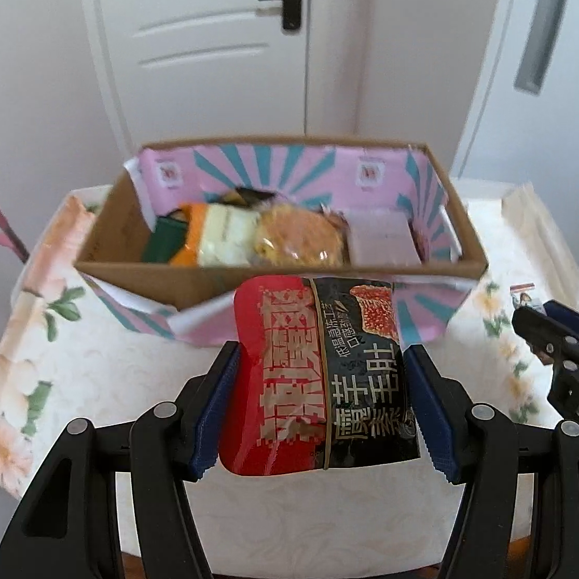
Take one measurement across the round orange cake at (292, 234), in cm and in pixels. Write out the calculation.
Physical size ≈ 8.8 cm
Opposite edges: (255, 234), (345, 235)
Size in the image = √((345 − 255)² + (235 − 234)²) = 90 px
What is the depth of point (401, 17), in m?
0.511
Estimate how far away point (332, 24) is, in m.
0.821
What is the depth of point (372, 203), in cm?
35.7
